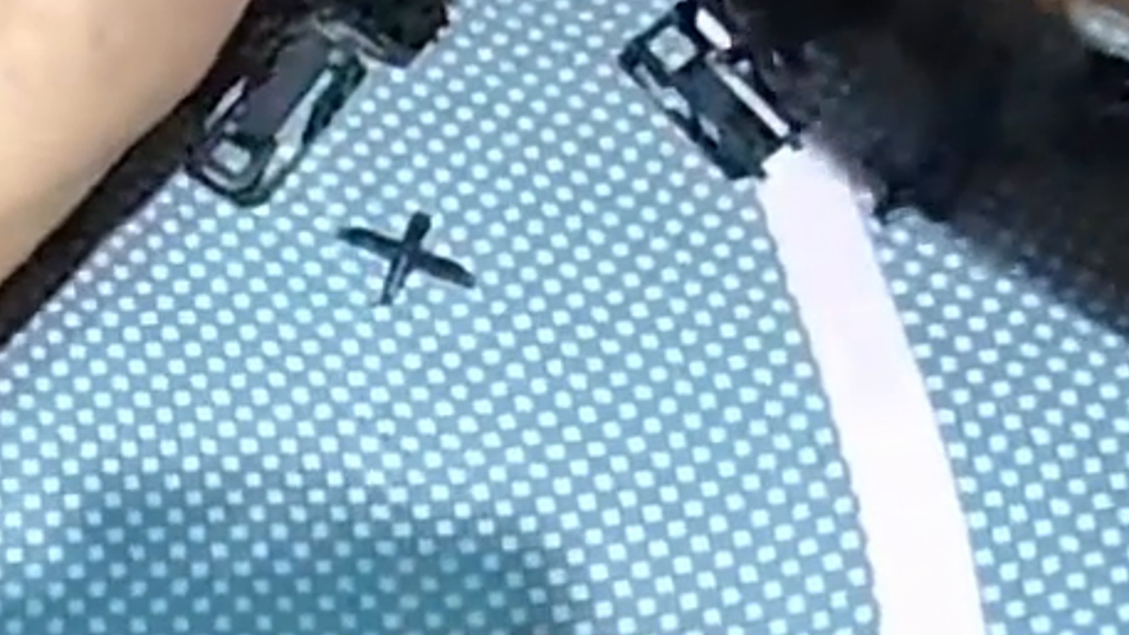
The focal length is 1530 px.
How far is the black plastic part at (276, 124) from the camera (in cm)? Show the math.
Opposite edges: (341, 30), (212, 192)
Real span ≈ 4.3 cm
Span in the image = √((341 − 212)² + (192 − 30)²) = 207 px
Depth = focal length × real span ÷ span in the image = 1530 × 4.3 ÷ 207 = 31.8 cm
